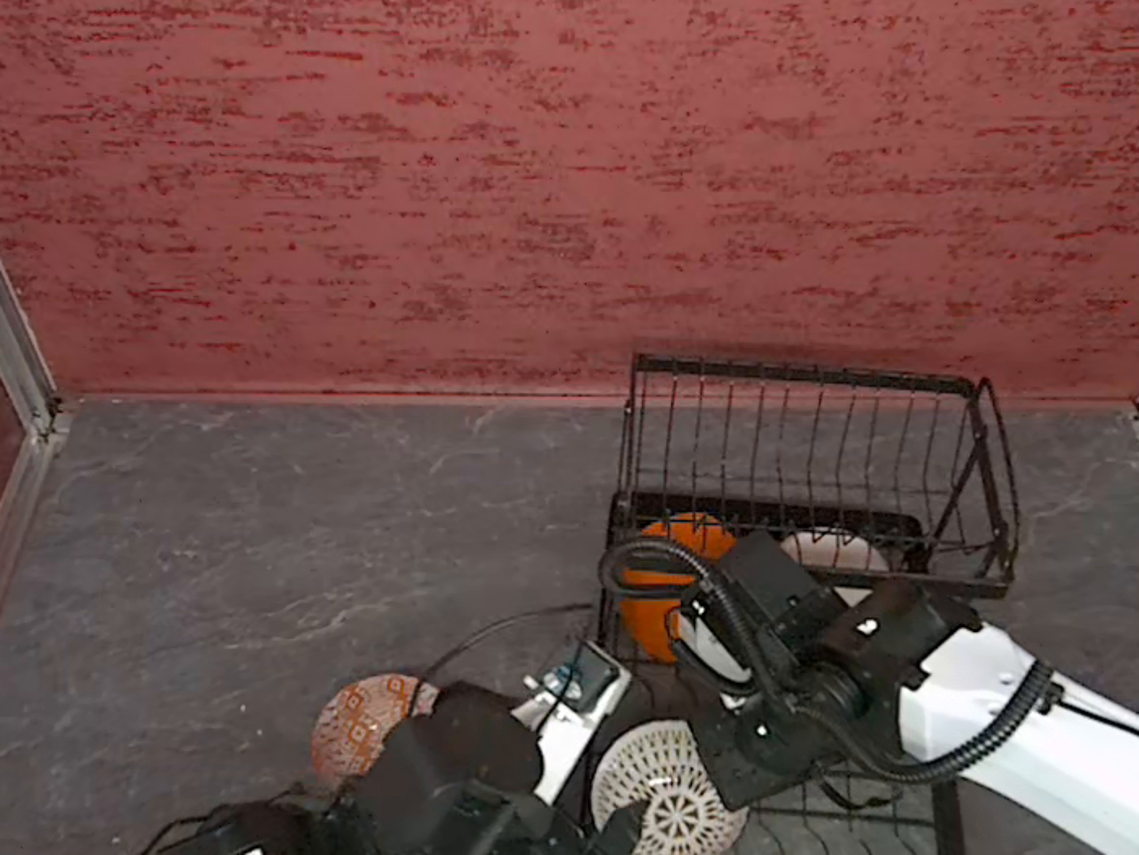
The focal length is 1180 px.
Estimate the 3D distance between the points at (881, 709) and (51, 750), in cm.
71.3
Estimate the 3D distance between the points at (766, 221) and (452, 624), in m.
0.47
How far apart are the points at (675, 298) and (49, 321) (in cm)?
63.1
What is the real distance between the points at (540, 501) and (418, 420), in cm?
16.9
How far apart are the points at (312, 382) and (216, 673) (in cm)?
36.8
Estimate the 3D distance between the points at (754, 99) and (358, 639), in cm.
57.8
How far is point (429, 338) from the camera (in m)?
1.20
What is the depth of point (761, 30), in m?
0.95
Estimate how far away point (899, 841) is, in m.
0.91
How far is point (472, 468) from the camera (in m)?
1.19
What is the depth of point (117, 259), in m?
1.14
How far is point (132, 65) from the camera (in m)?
0.98
